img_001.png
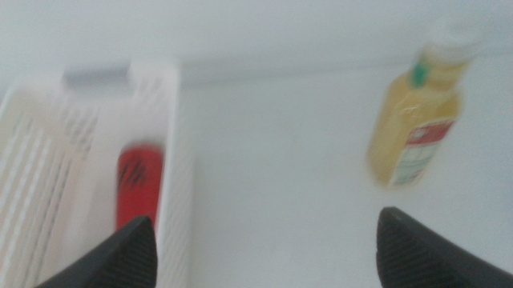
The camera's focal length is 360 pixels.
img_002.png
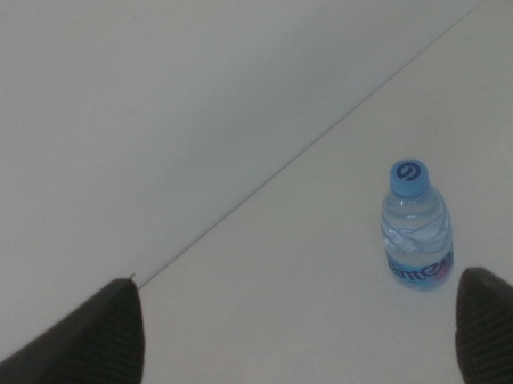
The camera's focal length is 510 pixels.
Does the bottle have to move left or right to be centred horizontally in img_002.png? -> Left.
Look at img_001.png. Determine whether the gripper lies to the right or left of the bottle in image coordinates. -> Left.
